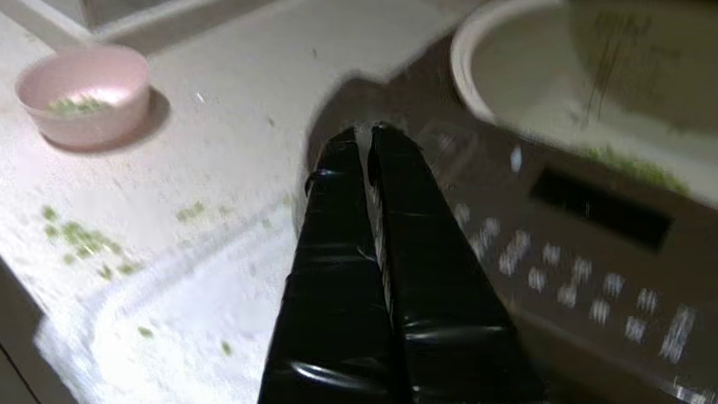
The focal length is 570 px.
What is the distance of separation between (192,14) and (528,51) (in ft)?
1.39

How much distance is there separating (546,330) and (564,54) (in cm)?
29.2

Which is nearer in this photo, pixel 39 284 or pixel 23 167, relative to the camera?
pixel 39 284

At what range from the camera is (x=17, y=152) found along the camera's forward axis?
49.2cm

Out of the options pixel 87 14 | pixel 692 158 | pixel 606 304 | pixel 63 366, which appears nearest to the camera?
pixel 606 304

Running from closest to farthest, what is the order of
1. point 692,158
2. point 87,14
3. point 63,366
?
point 63,366
point 692,158
point 87,14

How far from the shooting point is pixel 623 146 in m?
0.43

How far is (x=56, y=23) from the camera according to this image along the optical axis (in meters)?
0.59

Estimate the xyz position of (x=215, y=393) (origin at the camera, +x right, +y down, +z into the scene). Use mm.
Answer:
(-87, 115, 338)

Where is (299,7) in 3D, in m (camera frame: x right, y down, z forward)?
(-0.080, -0.258, 0.729)

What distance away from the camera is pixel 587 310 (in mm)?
170

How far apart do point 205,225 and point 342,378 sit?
1.267 ft

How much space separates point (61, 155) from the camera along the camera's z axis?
494 millimetres

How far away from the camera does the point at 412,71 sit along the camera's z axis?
0.32 m

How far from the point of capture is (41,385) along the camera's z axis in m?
0.80

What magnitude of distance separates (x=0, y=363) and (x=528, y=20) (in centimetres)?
76.6

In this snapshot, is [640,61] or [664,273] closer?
[664,273]

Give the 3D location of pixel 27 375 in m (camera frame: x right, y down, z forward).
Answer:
(-0.465, 0.243, 0.771)

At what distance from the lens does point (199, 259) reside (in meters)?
0.41

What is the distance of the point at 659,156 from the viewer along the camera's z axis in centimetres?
42.1

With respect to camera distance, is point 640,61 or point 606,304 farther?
point 640,61

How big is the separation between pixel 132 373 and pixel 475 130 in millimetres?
260

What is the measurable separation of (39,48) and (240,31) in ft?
0.76
